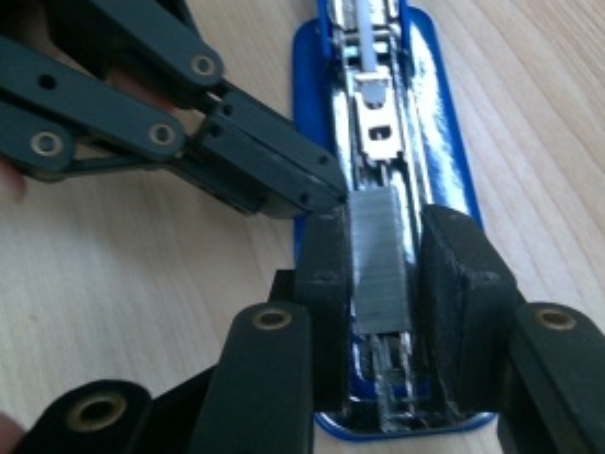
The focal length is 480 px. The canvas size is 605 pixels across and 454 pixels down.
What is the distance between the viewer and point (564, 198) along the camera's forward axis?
14.2 cm

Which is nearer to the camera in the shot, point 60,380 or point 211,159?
point 211,159

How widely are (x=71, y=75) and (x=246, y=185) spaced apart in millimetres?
43

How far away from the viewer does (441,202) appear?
0.442 feet

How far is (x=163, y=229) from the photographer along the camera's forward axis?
16.1 centimetres

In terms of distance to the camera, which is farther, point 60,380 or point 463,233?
point 60,380

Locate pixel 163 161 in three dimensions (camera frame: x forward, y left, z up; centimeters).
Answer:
(11.0, 3.1, 1.5)

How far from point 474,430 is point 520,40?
0.421 ft

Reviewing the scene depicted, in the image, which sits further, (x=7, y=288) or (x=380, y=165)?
(x=7, y=288)

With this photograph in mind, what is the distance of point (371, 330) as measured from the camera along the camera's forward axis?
0.320ft

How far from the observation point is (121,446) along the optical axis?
0.054 metres

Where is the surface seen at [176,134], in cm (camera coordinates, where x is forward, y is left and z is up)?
(10.8, 2.8, 2.0)

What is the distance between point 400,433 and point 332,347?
56 millimetres

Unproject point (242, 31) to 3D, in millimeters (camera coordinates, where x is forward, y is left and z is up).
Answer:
(175, 22, 71)

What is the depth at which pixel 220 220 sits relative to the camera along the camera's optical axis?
15.8cm

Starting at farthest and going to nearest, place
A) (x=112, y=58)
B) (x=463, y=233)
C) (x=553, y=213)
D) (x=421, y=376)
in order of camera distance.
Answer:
(x=553, y=213), (x=112, y=58), (x=421, y=376), (x=463, y=233)

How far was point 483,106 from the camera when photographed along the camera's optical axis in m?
0.154

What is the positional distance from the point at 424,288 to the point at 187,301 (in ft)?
0.285

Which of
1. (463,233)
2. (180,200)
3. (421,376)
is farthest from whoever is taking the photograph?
(180,200)

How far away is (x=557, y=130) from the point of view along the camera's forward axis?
14.8 centimetres

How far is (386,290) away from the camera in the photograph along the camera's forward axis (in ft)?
0.311

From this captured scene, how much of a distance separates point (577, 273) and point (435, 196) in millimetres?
50

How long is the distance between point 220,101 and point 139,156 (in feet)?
0.074
